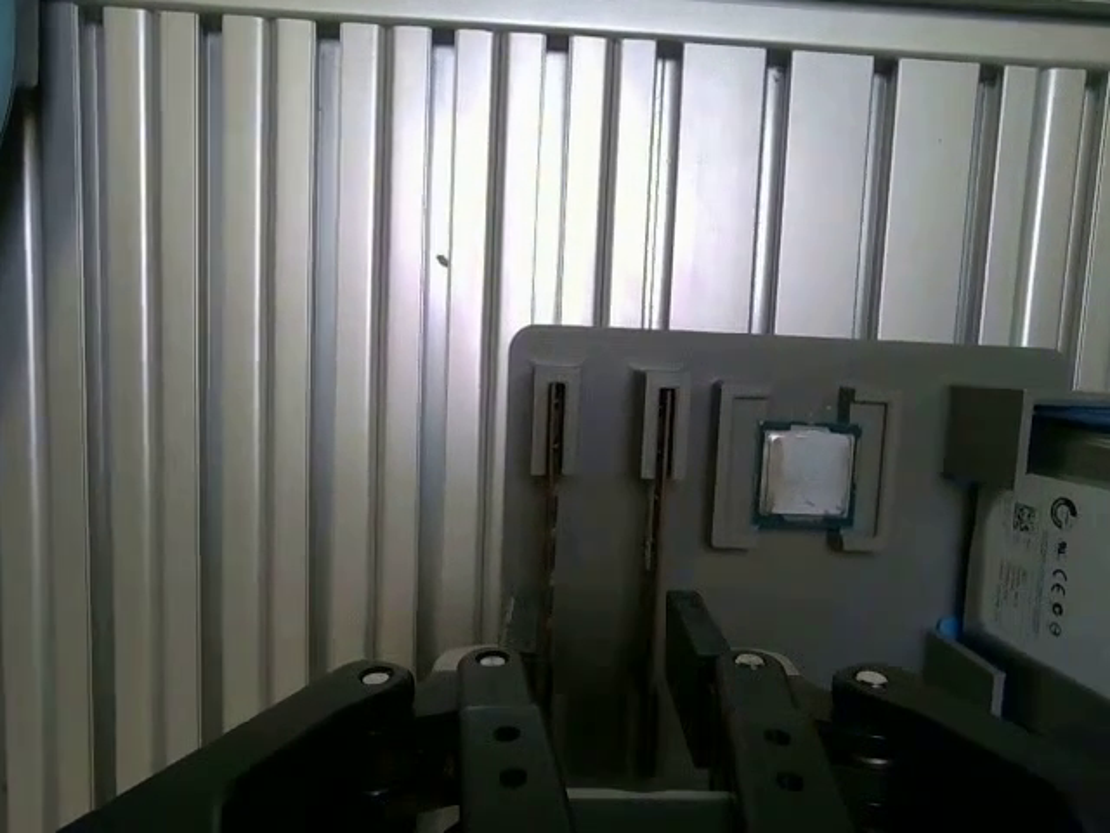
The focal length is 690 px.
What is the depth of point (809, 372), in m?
0.243
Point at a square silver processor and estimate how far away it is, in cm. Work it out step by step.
Pixel: (807, 459)
Edge pixels: (803, 519), (809, 426)
Apparent size = √((809 - 803)² + (519 - 426)²) = 93 px
True size ≈ 3.3 cm
Depth = focal length × true size / apparent size = 690 × 3.3 / 93 = 24.5 cm
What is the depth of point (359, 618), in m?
0.256
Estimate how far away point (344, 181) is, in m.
0.240
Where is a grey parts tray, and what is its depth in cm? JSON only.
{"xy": [819, 594], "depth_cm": 25.1}
